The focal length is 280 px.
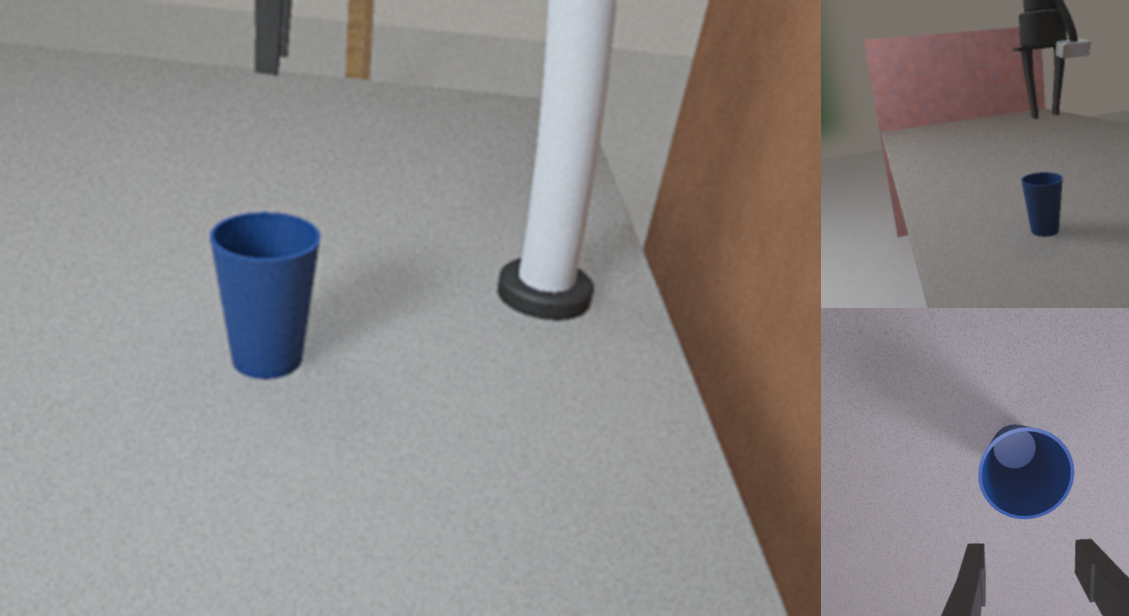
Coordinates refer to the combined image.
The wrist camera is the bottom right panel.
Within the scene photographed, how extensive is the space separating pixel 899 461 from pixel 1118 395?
27.1 centimetres

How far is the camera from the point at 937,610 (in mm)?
403

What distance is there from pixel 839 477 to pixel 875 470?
4.7cm

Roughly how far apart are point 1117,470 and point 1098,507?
53mm

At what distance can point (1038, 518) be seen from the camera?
1.178 ft

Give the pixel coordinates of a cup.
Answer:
(1025, 472)

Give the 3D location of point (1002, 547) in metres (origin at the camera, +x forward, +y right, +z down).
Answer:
(0.372, 0.037, 0.114)

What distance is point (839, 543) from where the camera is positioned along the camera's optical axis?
0.382m

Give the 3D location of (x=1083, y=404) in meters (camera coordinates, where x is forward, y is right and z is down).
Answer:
(0.319, 0.126, -0.067)

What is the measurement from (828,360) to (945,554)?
0.274 metres

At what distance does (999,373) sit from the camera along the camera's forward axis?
315mm

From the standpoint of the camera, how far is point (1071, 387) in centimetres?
31.5

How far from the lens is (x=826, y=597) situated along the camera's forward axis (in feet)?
1.328

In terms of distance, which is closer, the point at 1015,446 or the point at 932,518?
the point at 1015,446

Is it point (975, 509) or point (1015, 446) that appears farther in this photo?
point (975, 509)

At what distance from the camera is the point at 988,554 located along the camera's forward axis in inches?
14.81

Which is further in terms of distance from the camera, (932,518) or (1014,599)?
(1014,599)

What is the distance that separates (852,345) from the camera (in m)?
0.316
